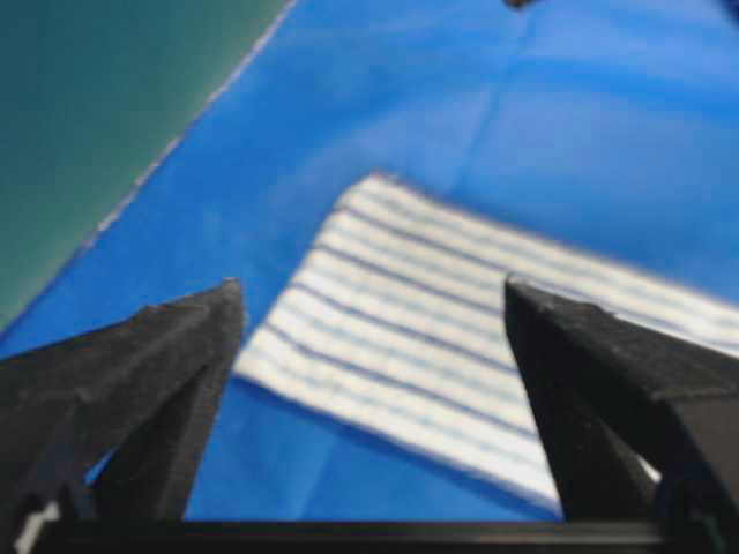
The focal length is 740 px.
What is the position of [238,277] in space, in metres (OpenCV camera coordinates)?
(-0.059, 0.003, 0.365)

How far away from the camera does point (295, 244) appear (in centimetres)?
37.9

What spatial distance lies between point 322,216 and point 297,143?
0.059 m

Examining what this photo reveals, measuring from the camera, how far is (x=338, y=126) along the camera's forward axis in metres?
0.435

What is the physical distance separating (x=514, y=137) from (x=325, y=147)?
0.111 meters

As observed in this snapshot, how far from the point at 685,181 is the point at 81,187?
324mm

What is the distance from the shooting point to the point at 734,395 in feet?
0.276

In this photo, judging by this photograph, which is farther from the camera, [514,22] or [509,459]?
[514,22]

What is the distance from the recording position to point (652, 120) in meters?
0.442

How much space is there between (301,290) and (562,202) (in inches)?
5.96

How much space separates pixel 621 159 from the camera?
0.420 metres

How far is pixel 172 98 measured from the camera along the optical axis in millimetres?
412

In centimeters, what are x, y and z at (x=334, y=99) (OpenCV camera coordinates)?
(-1.4, -10.6, 45.0)

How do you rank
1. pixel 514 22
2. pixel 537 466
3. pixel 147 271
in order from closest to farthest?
pixel 537 466 → pixel 147 271 → pixel 514 22

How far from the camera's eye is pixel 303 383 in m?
0.329

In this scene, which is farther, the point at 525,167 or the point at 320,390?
the point at 525,167

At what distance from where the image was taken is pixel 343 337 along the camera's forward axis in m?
0.344

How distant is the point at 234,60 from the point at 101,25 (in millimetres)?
127

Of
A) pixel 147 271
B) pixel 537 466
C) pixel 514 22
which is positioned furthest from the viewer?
pixel 514 22

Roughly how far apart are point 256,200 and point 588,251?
17.6 centimetres

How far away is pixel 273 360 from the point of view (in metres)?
0.336

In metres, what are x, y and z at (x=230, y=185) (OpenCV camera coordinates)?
(-0.070, -0.048, 0.404)

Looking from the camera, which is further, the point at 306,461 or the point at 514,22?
the point at 514,22
